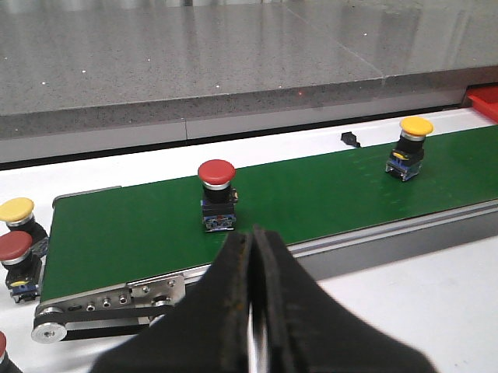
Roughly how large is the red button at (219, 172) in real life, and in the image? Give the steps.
Real size ~ 3.7 cm
Opposite edges: (198, 172), (235, 172)
Size in the image = 235 - 198 = 37 px
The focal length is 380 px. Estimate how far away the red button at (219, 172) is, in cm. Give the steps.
Distance = focal length * real size / size in the image = 380 * 3.7 / 37 = 38.0 cm
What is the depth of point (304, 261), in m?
0.422
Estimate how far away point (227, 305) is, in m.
0.075
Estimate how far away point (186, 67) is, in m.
0.736
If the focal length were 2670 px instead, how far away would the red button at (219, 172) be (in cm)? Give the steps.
Distance = focal length * real size / size in the image = 2670 * 3.7 / 37 = 267.0 cm
